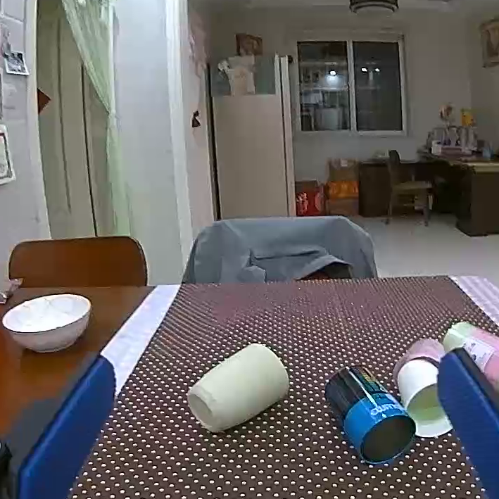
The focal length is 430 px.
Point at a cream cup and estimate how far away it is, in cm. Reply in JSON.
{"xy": [238, 386], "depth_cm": 47.3}
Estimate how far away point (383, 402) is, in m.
0.42
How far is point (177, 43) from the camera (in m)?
2.39
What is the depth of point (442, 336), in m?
0.67
